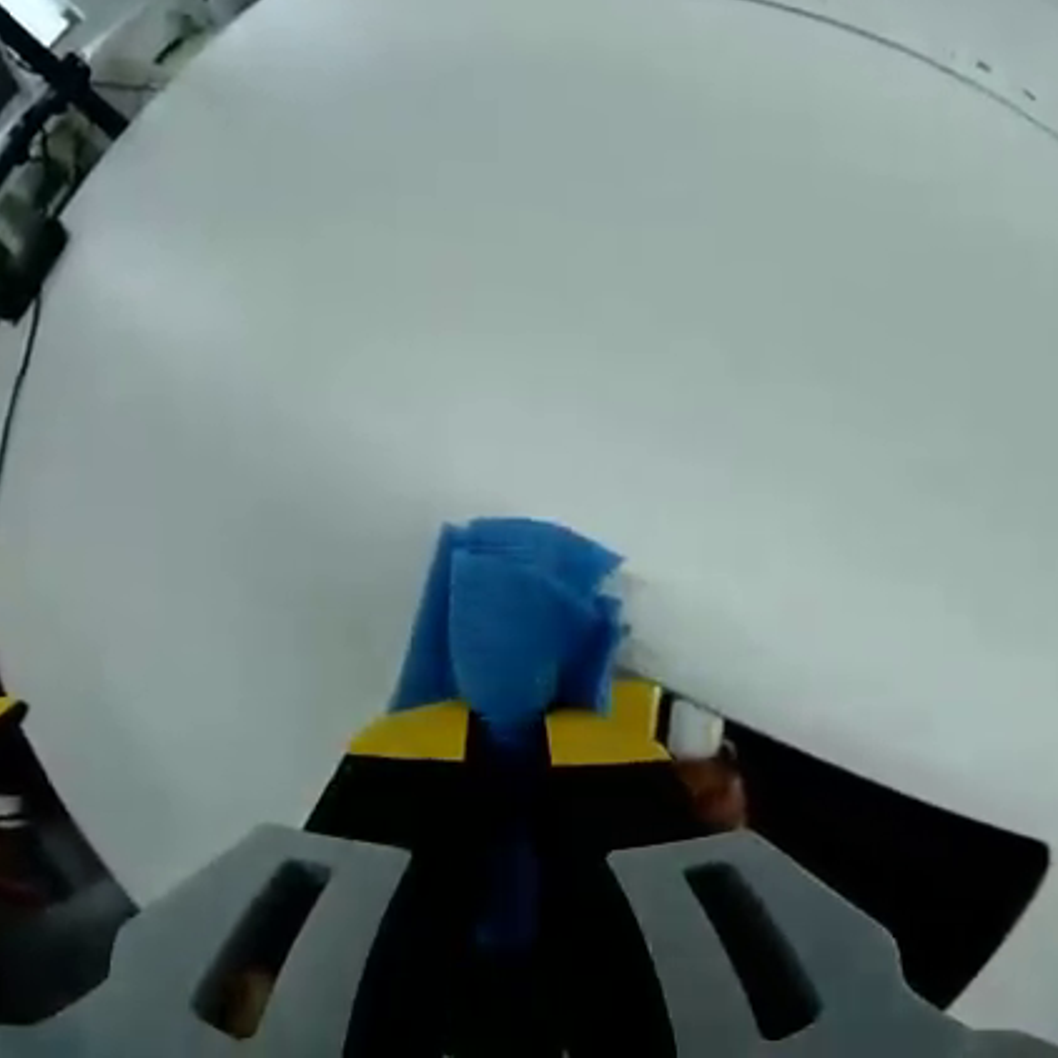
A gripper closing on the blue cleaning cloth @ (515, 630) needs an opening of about 4cm.
